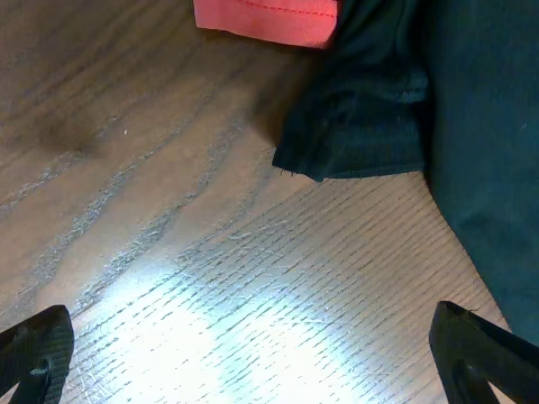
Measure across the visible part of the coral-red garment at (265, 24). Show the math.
Real size: about 5.4 cm
Edges: (197, 24), (335, 24)
Apparent size = 335 - 197 = 138 px
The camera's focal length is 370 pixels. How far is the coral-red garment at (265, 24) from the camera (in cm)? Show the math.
Distance from the camera = focal length * real size / apparent size = 370 * 5.4 / 138 = 14.5 cm
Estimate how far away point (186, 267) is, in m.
0.167
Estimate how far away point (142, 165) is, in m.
0.155
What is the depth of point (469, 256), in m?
0.194
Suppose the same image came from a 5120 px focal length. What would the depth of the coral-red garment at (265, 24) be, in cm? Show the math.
Distance from the camera = focal length * real size / apparent size = 5120 * 5.4 / 138 = 200.3 cm
